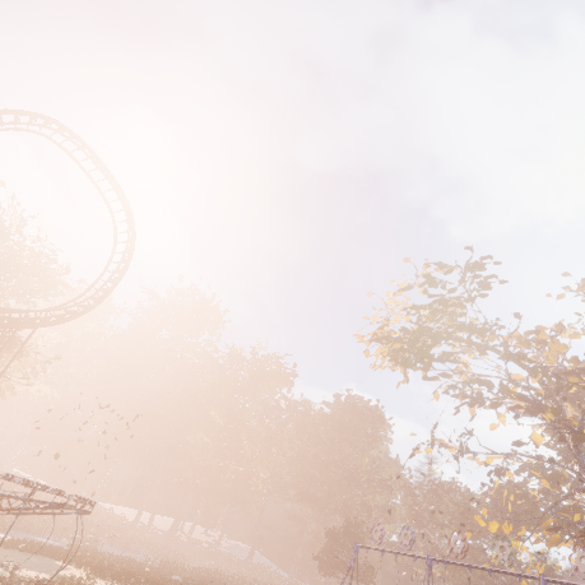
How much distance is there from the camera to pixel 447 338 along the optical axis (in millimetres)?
30035

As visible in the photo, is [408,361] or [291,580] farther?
[291,580]

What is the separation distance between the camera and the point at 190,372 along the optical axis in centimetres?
8096

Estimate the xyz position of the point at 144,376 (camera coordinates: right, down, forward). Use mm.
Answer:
(-23635, 13316, 70331)

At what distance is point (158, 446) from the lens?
65.2 m

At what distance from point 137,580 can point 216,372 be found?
52.5 m

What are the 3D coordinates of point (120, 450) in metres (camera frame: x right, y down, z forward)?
(-25.95, 23.85, 67.73)

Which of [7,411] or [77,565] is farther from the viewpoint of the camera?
[7,411]

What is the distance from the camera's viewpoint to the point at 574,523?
2973 cm

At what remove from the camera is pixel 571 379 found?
92.8 feet

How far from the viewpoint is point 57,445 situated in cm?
6903

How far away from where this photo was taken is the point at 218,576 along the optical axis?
4736cm

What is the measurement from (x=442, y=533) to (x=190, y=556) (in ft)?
128

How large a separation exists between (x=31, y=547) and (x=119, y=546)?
91.6 feet

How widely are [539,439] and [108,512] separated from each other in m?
77.1

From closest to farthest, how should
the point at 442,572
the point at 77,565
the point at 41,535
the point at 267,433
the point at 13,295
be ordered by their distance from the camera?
the point at 77,565 → the point at 13,295 → the point at 41,535 → the point at 442,572 → the point at 267,433

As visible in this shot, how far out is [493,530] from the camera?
1273 inches

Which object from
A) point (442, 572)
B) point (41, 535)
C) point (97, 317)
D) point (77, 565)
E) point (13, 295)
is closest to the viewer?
point (77, 565)

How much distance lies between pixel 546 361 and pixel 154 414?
6820cm

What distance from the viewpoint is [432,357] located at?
108ft

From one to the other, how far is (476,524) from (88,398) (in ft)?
215

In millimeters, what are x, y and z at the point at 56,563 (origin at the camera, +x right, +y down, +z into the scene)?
(-14554, 16811, 28687)

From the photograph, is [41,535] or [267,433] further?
[267,433]
